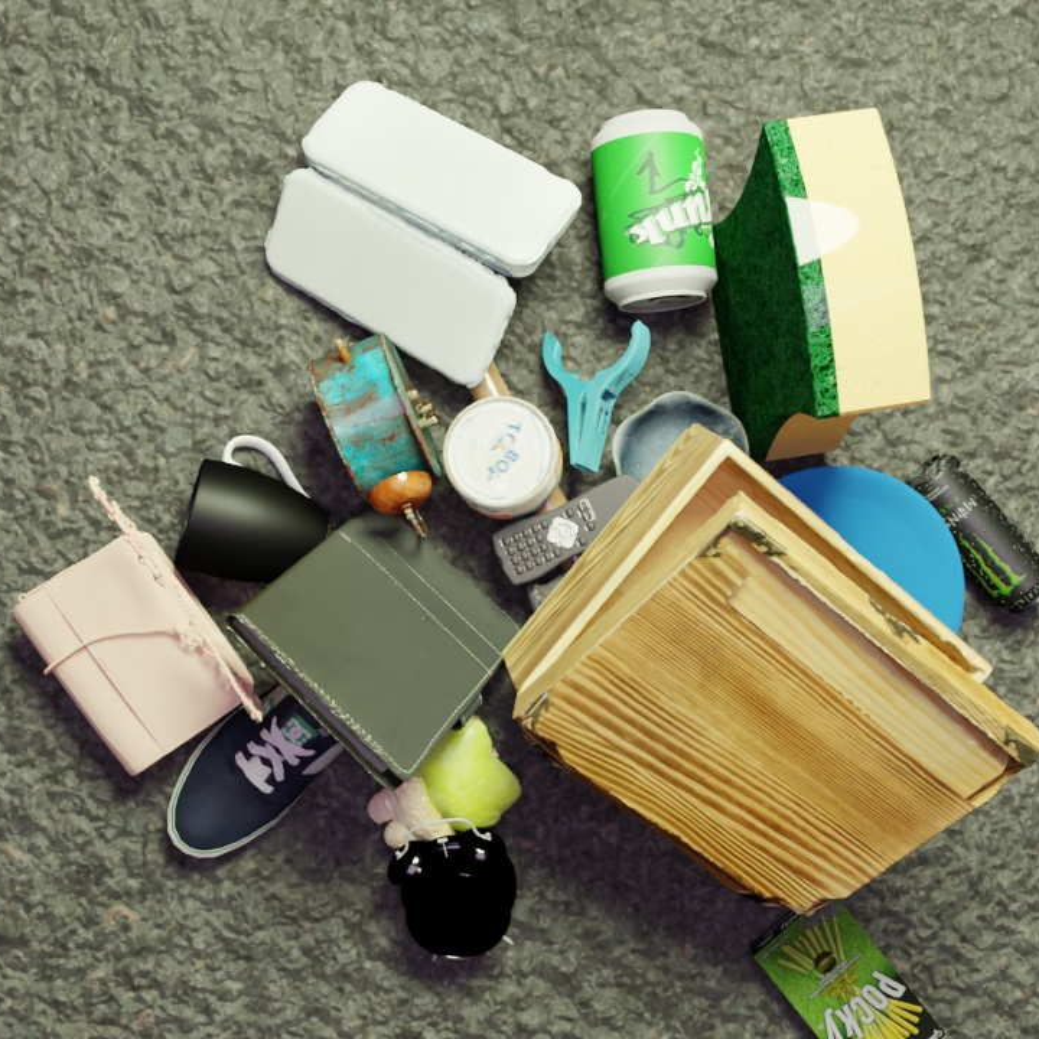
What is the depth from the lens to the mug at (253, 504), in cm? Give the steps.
Edges: (177, 567), (293, 474)
True size parallel to the image plane ≈ 11.2 cm
Size in the image = √((293 - 177)² + (567 - 474)²) = 149 px
Focal length ≈ 1320 px
Depth = focal length · true size / size in the image = 1320 · 11.2 / 149 = 99.2 cm
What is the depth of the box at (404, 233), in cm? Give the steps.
Edges: (303, 138), (536, 269)
True size parallel to the image plane ≈ 20.1 cm
Size in the image = √((536 - 303)² + (269 - 138)²) = 267 px
Depth = focal length · true size / size in the image = 1320 · 20.1 / 267 = 99.4 cm
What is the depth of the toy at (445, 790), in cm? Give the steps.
Edges: (387, 845), (498, 752)
True size parallel to the image plane ≈ 11.1 cm
Size in the image = √((498 - 387)² + (845 - 752)²) = 145 px
Depth = focal length · true size / size in the image = 1320 · 11.1 / 145 = 101.0 cm
